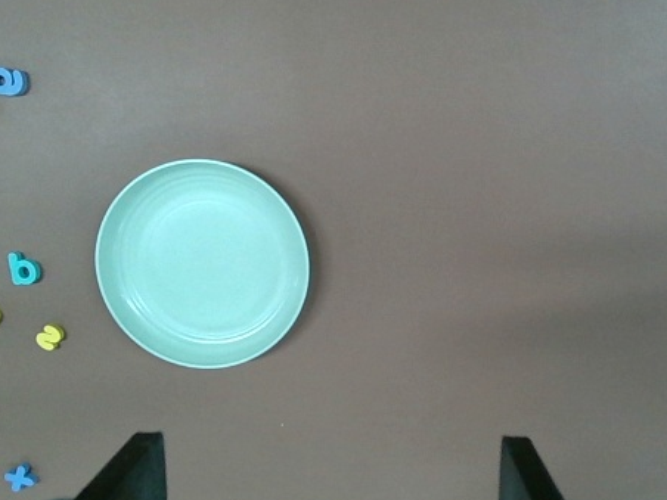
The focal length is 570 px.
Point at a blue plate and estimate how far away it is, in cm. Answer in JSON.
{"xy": [202, 257], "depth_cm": 54.7}
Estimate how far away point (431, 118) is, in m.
0.528
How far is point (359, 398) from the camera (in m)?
0.577
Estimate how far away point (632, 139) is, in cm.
53.1
